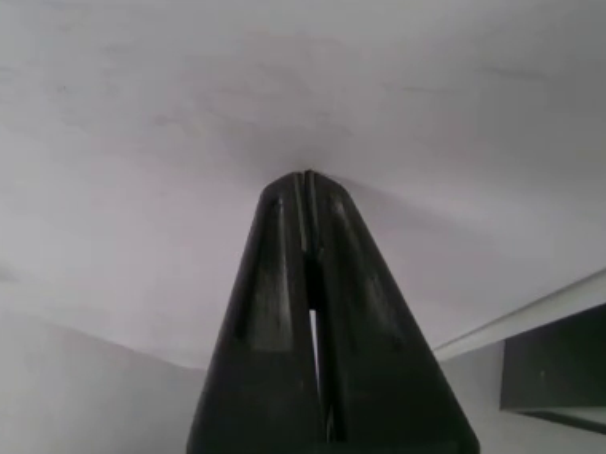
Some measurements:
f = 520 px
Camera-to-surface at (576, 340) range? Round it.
24 inches
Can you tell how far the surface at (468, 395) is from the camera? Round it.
32 inches
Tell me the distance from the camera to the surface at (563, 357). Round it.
25 inches
